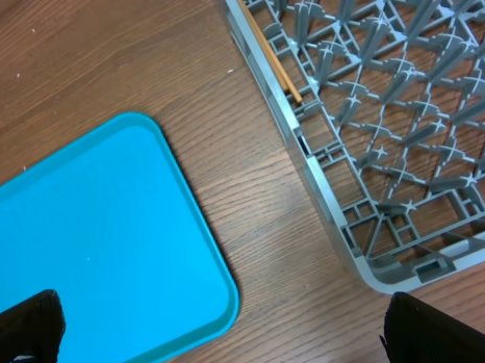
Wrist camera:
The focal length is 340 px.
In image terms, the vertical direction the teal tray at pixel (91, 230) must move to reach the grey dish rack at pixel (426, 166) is up.
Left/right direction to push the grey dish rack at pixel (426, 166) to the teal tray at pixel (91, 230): left.
